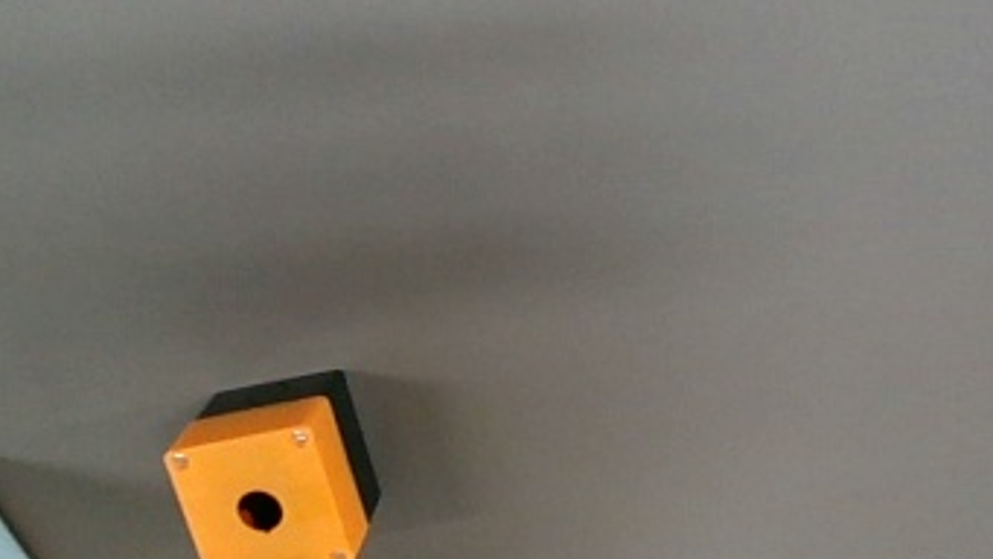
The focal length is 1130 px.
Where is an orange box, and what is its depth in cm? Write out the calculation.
Location: (272, 467)
Endpoints: (179, 501), (370, 463)
Size in pixels = sqrt((370 - 179)^2 + (501 - 463)^2) = 195 px
True size: about 9.1 cm
Distance from the camera = focal length * true size / size in pixels = 1130 * 9.1 / 195 = 52.7 cm
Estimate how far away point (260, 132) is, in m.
0.547
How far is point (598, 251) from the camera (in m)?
0.564
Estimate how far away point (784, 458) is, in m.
0.594
